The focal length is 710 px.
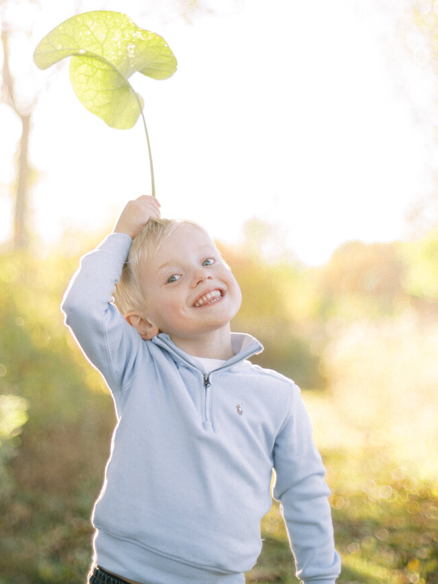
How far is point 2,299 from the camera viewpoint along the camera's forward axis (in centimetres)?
704

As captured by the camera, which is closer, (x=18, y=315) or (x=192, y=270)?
(x=192, y=270)

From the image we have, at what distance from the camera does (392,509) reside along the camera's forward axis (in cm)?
627

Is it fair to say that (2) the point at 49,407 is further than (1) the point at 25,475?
Yes

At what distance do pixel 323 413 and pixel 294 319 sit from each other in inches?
323

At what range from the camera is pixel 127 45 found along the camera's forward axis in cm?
198

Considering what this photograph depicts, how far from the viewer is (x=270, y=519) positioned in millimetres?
5951

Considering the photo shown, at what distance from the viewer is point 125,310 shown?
196 cm

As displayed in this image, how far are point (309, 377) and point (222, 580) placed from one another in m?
13.5

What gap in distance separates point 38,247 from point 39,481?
5.68 m

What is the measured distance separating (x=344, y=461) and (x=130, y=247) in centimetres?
653

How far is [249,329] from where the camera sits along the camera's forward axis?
654 inches

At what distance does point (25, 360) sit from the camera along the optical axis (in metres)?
6.93

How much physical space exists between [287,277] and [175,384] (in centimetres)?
1840

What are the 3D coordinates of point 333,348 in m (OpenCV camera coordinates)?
(2.27, 1.13, 14.35)

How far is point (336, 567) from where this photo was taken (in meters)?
1.97

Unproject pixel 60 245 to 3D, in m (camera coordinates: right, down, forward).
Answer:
(-2.55, -0.74, 11.16)

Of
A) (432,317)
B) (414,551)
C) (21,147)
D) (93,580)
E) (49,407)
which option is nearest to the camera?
(93,580)

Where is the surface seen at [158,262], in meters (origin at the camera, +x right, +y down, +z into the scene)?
(-0.16, -0.08, 1.87)

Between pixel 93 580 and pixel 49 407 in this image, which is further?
pixel 49 407

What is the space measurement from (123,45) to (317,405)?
10337mm

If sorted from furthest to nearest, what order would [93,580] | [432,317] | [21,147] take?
1. [432,317]
2. [21,147]
3. [93,580]

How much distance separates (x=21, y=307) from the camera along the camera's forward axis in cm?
726
